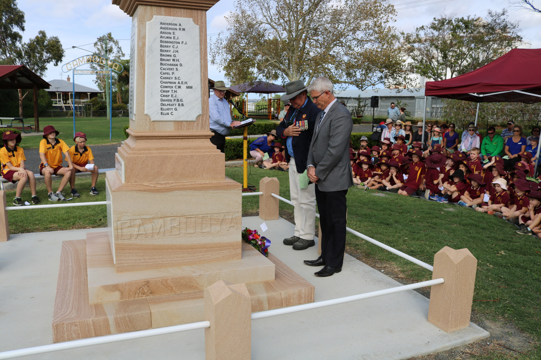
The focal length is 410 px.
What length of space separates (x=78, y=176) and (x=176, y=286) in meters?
7.00

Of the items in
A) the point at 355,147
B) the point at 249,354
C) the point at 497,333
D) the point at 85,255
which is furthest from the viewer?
the point at 355,147

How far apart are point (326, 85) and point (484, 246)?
124 inches

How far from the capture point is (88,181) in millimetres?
9312

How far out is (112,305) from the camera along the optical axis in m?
3.20

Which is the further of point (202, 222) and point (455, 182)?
point (455, 182)

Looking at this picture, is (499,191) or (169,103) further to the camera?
(499,191)

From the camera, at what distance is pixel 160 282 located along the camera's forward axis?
336 centimetres

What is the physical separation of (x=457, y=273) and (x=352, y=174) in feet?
4.61

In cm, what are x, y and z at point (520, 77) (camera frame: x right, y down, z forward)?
(507, -209, 830)

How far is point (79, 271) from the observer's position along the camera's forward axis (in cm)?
387

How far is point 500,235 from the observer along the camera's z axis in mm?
5906

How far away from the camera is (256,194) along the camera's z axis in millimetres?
6086

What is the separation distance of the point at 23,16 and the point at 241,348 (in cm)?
4865

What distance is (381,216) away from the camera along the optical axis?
6875mm

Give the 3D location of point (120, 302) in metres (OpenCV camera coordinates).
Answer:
(-1.20, 0.97, 3.26)

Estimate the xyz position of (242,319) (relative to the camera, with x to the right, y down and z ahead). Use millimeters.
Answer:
(-158, 784, 2289)

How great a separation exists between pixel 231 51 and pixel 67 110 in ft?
94.9

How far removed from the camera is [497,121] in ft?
80.0

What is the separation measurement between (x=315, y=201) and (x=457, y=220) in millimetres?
3067

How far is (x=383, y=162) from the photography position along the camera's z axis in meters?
9.85

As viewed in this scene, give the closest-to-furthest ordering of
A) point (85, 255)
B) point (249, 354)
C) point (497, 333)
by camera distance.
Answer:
point (249, 354) < point (497, 333) < point (85, 255)

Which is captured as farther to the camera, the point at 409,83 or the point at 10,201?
the point at 409,83
